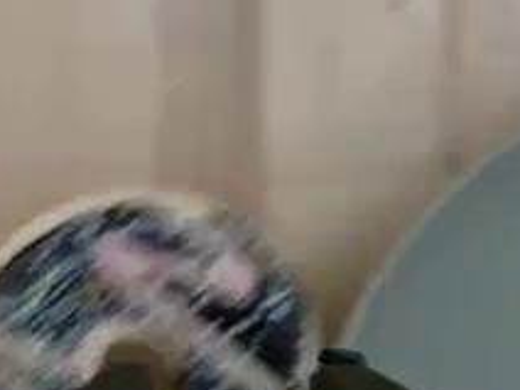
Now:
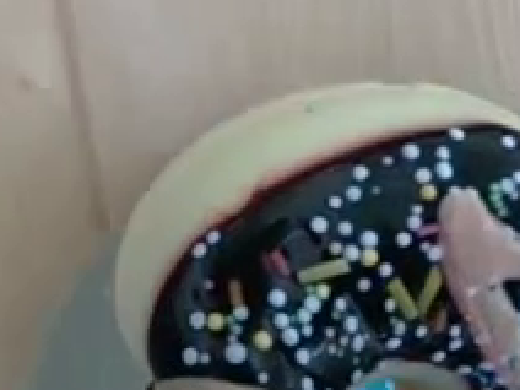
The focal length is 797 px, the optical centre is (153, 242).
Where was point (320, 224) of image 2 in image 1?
moved
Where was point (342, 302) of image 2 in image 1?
moved
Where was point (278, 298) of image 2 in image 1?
moved
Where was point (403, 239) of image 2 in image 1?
moved
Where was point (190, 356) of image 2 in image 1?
moved
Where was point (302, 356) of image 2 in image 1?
moved
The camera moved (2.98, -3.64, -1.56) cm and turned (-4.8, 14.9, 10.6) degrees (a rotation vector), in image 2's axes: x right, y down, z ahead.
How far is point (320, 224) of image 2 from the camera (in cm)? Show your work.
Same point in image 1: it moved, so can't triangulate
Estimated depth ≈ 8.4 cm
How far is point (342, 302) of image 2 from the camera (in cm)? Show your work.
Same point in image 1: it moved, so can't triangulate
Estimated depth ≈ 8.3 cm
